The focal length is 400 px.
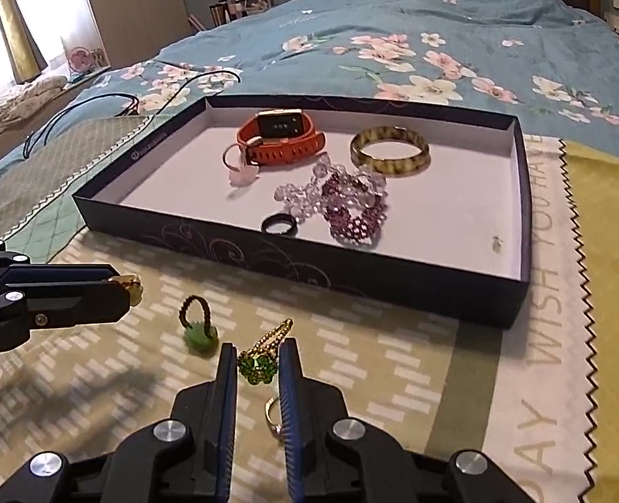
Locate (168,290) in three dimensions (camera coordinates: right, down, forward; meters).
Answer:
(-0.081, 0.023, 0.222)

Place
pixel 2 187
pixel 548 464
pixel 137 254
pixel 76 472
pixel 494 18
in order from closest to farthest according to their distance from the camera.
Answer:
1. pixel 76 472
2. pixel 548 464
3. pixel 137 254
4. pixel 2 187
5. pixel 494 18

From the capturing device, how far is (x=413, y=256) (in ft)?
0.719

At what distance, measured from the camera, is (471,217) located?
0.785ft

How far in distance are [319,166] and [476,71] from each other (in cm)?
60.5

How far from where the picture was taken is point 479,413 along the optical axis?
0.481 feet

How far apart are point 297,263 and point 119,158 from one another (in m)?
0.194

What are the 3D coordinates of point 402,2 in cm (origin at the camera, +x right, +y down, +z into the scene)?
(33.9, -82.4, 113.3)

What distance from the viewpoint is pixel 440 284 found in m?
0.175

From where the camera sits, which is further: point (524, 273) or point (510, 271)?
point (510, 271)

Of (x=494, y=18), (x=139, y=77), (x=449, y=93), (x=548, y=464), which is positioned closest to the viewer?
(x=548, y=464)

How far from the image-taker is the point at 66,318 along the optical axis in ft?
0.439

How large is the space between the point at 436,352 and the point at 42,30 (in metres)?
2.871

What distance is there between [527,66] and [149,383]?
96.4 cm

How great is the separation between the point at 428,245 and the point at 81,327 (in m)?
0.208

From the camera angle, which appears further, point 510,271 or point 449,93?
point 449,93

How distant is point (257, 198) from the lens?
28.0cm

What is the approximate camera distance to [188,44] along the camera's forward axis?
1.194 meters

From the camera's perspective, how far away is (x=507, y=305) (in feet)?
0.544

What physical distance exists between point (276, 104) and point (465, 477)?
350 millimetres

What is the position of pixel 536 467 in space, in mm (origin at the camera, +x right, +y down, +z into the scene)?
(93, 83, 123)

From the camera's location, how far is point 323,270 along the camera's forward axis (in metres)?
0.201
